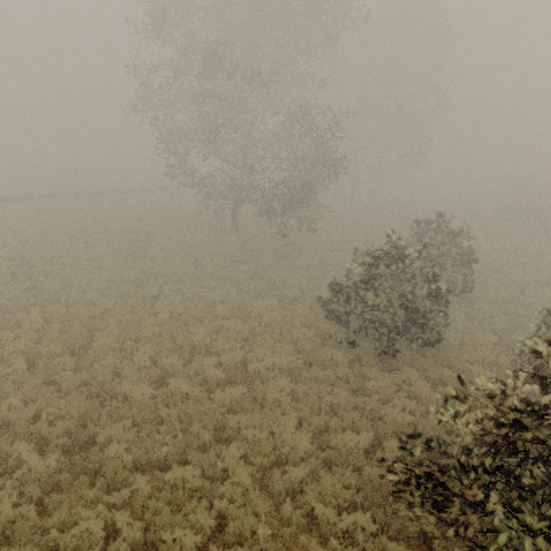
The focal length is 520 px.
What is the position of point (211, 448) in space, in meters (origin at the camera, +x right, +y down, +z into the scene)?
(-1.35, 3.49, 10.49)

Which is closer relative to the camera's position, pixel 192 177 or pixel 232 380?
pixel 232 380

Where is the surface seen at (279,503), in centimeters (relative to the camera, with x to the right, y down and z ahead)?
(1, 413, 961)

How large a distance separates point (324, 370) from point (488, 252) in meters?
22.3

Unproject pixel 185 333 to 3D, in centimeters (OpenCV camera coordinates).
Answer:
(-287, 179, 1595)

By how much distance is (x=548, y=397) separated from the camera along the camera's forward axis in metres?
6.88

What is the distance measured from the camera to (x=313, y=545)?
8400 mm

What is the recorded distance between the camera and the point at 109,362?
13.2 m

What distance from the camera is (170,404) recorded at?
11992 millimetres

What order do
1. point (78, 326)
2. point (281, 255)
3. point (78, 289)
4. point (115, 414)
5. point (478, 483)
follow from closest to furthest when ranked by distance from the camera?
point (478, 483) < point (115, 414) < point (78, 326) < point (78, 289) < point (281, 255)

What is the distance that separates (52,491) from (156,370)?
4.58 m

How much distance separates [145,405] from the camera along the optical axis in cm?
1150

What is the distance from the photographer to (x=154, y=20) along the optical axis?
81.6 feet

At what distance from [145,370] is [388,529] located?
22.4 ft

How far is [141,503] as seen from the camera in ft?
29.2

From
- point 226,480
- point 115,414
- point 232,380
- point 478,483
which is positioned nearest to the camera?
point 478,483

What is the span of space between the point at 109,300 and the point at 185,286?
3.35 m

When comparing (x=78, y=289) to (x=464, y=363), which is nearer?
(x=464, y=363)

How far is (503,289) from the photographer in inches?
966

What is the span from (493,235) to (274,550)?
3434 cm

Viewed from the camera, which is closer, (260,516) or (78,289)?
(260,516)
